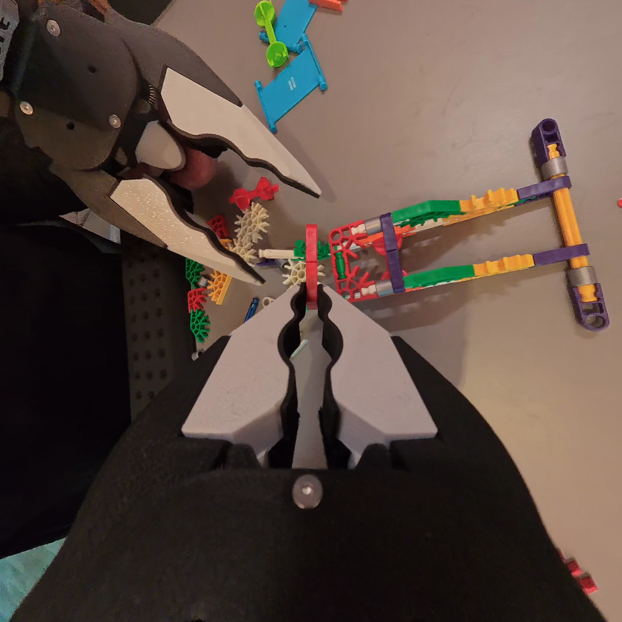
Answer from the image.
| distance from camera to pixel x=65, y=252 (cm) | 29.6 |
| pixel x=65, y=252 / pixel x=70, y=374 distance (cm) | 14.1 |
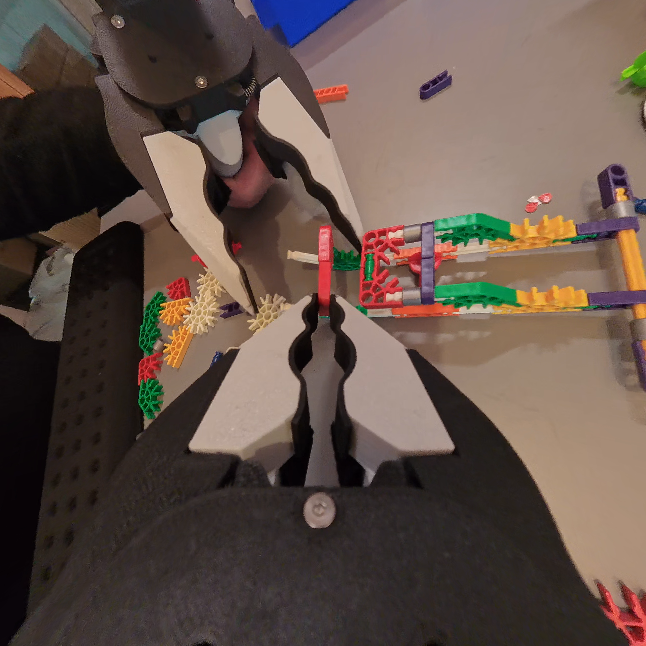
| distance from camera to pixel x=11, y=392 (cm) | 24.4 |
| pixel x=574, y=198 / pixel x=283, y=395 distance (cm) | 20.0 |
